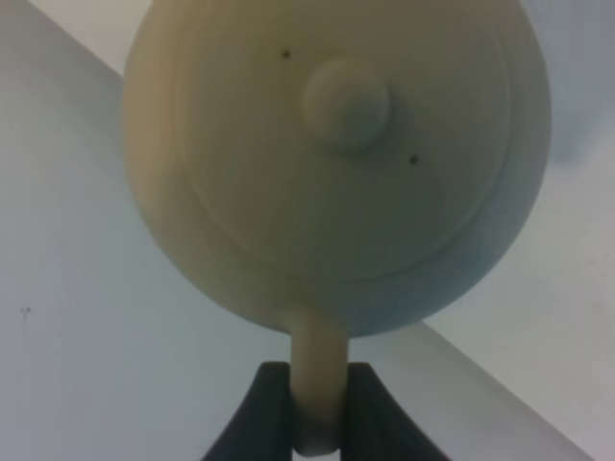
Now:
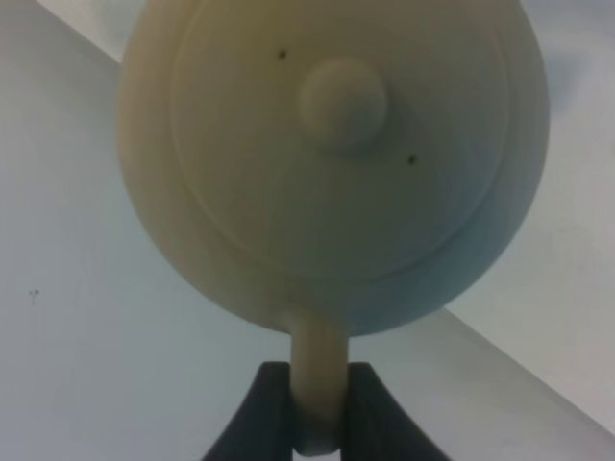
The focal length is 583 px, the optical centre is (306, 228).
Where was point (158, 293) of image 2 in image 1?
[151, 316]
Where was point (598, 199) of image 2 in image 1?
[613, 231]
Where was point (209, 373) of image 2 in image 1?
[201, 404]
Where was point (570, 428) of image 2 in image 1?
out of view
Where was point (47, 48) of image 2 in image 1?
[53, 60]
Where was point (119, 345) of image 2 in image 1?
[107, 369]
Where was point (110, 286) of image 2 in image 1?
[102, 307]
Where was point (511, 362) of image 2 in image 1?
[520, 406]
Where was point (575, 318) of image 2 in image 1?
[588, 359]
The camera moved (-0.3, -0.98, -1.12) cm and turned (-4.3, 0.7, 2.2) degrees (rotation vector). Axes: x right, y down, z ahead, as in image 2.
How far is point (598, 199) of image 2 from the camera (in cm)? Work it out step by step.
Same point in image 1: (613, 231)
Lens distortion: small
Corrected for the turn = (613, 231) rotated by (4.3, -0.7, -2.2) degrees = (604, 176)
Disparity in y = 176 - 199 = -23 px
Pixels from centre = 176 - 228 = -52 px
Depth = (focal length * move down - pixels from centre * move ahead) / disparity = (583 * (-0.98) - (-52) * (-1.12)) / (-23) = (-571.34 - 58.24) / (-23) = -629.58 / (-23) = 27.4 cm
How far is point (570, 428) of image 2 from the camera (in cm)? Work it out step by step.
Same point in image 1: out of view, so can't triangulate
Depth by eye ≈ 38.2 cm
